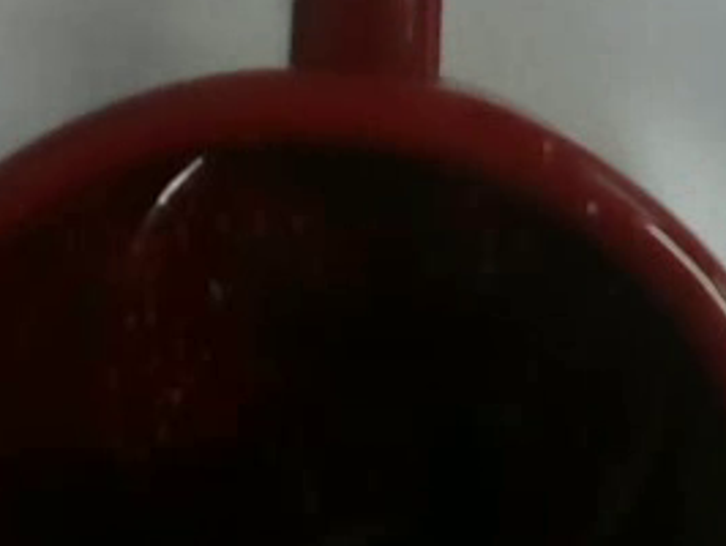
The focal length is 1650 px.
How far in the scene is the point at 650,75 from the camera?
0.226 metres

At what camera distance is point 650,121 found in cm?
22.7

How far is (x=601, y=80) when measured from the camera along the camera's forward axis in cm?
22.7

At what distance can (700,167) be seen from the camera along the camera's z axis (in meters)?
0.228

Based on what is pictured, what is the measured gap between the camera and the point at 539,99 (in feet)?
0.746

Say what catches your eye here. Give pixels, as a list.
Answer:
- red mug [307, 462]

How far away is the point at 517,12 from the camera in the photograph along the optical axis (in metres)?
0.225

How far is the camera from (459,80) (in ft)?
0.749
